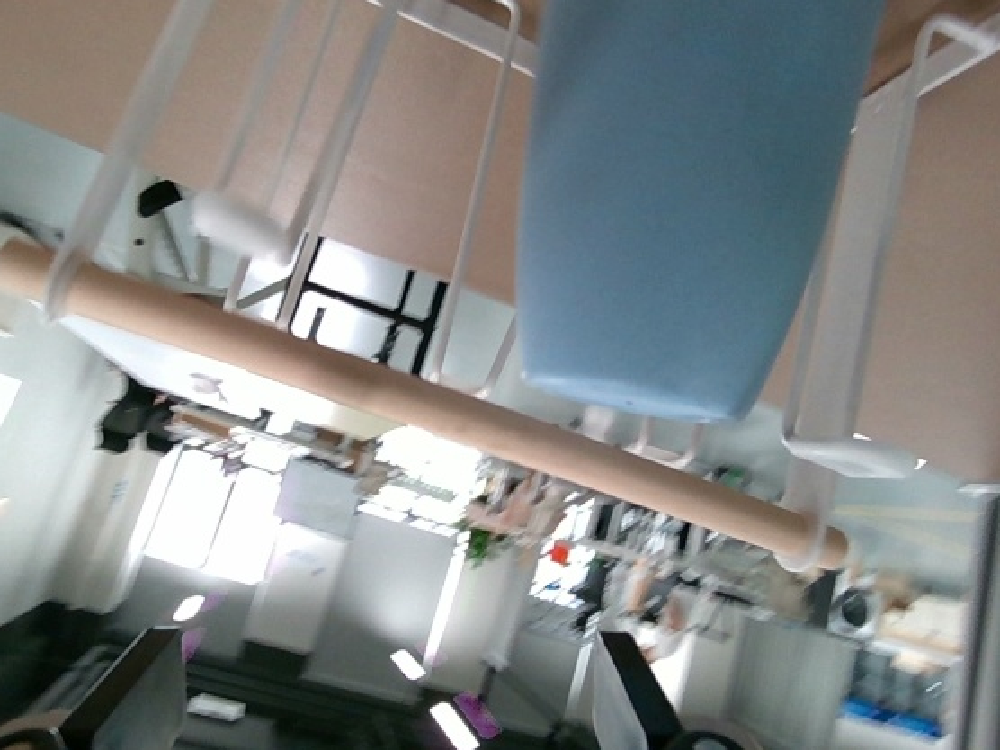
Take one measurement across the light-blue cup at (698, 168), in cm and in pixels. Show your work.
True size: about 7.6 cm
Edges: (529, 144), (835, 188)
Size in the image = sqrt((835 - 529)^2 + (188 - 144)^2) = 309 px
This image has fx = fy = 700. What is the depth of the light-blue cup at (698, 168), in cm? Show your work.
Distance = focal length * true size / size in the image = 700 * 7.6 / 309 = 17.2 cm
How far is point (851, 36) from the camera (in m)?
0.17
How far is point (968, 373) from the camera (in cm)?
46.2
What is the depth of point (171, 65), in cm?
18.9
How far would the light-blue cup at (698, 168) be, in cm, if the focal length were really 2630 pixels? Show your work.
Distance = focal length * true size / size in the image = 2630 * 7.6 / 309 = 64.7 cm
